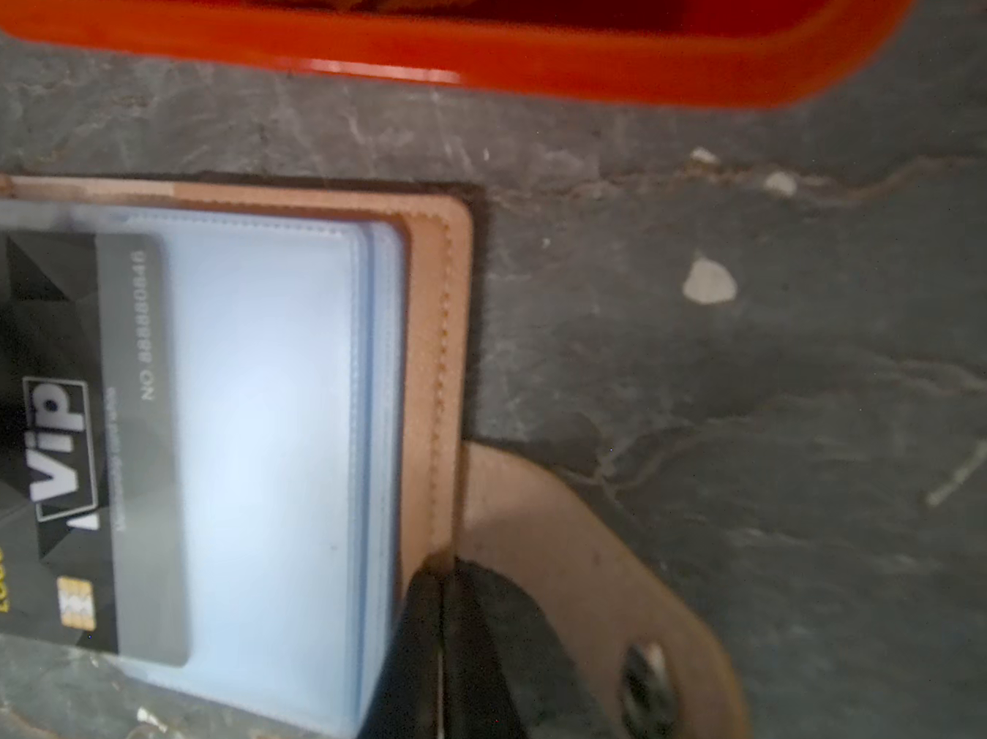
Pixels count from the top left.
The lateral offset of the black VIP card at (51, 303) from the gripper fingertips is 7.5cm to the left.
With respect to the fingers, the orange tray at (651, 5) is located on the right.
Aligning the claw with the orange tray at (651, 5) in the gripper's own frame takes 3.3cm to the right and 9.3cm up.
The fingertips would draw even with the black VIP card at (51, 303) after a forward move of 2.6cm.
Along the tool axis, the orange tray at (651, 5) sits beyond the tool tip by 2.5cm.
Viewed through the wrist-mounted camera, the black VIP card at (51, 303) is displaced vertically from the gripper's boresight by 4.6cm up.
